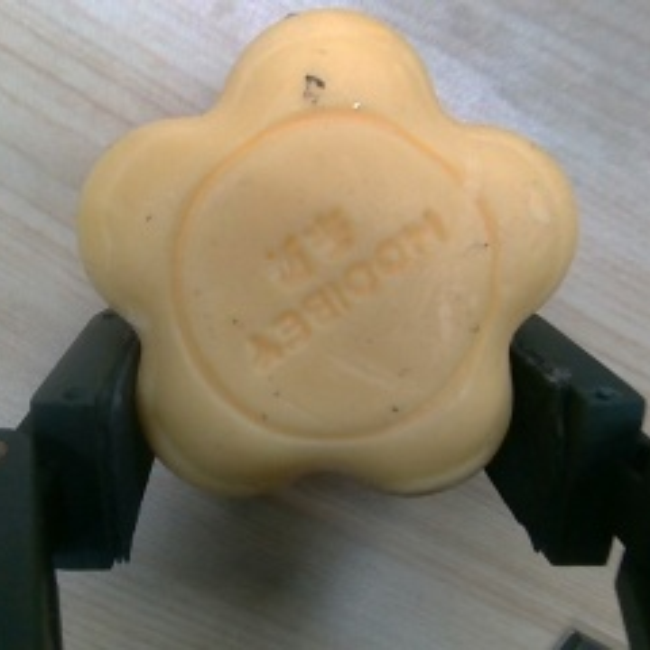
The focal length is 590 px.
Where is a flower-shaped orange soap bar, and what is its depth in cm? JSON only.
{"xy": [329, 231], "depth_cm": 6.9}
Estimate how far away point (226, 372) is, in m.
0.073
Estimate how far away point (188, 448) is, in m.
0.076
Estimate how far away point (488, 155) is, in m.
0.072
